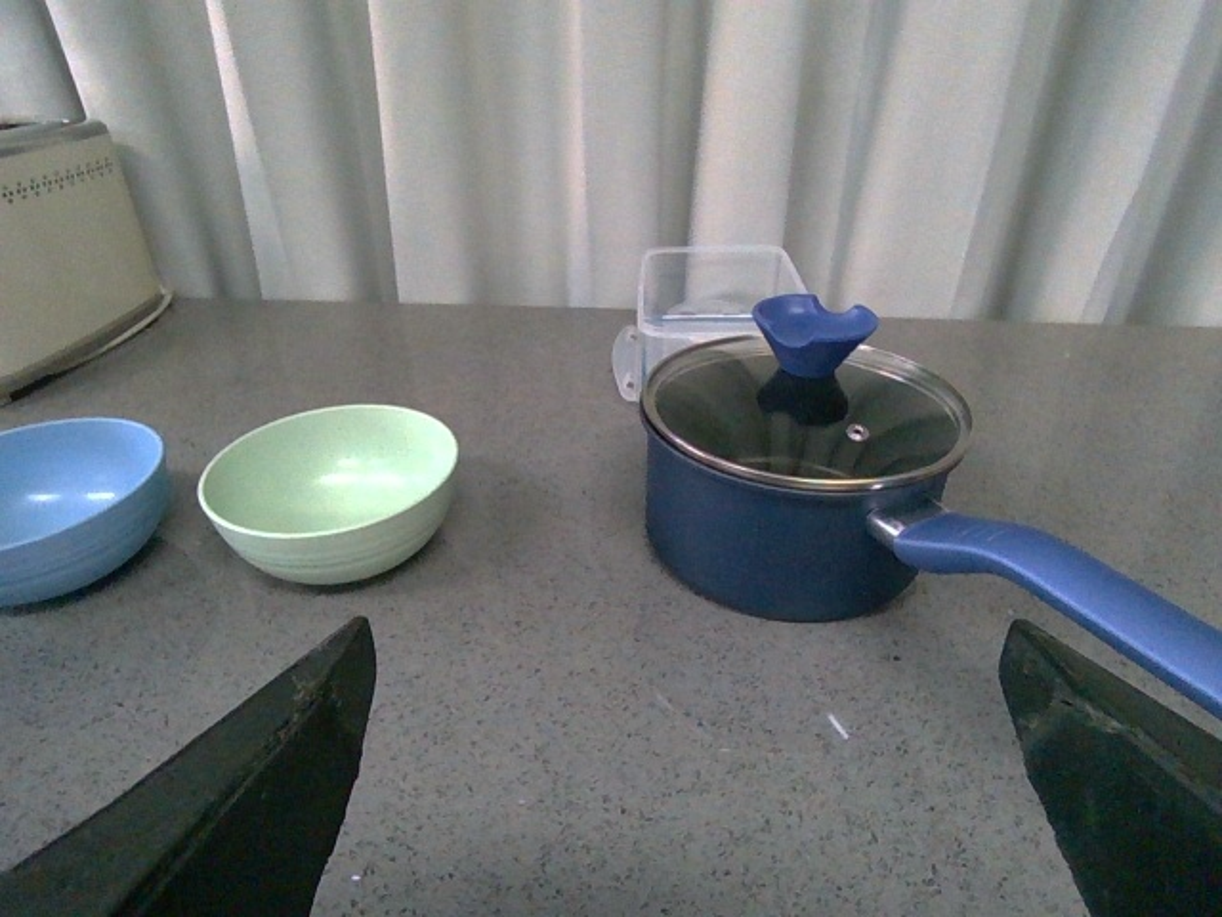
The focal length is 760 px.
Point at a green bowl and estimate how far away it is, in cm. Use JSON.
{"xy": [329, 495], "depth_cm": 45.8}
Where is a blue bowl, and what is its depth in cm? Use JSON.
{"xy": [83, 482], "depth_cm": 45.3}
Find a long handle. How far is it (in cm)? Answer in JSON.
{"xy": [1173, 644], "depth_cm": 23.4}
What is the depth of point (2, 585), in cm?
35.9
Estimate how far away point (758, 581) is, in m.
0.37
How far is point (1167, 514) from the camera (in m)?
0.47
